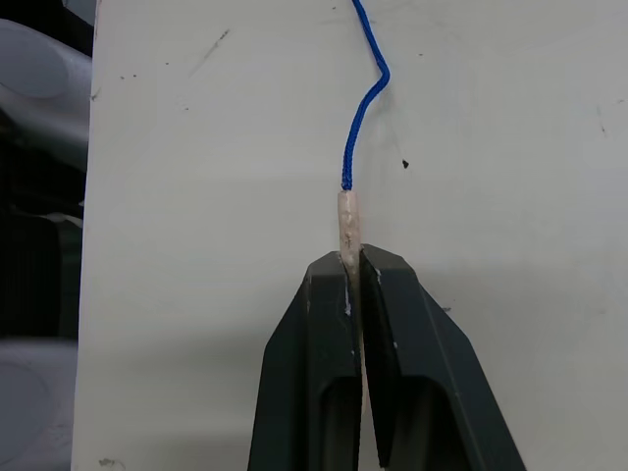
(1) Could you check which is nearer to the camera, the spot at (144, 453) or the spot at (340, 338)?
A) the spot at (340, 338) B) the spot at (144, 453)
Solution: A)
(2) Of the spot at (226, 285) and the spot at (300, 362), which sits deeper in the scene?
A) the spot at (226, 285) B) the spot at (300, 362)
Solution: A)
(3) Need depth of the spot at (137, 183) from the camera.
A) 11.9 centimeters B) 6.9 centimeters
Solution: A)
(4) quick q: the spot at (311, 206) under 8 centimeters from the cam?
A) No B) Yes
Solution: A)
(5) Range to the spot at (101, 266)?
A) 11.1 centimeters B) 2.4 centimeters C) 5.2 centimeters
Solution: A)
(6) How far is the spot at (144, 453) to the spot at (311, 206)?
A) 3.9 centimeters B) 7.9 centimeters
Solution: B)
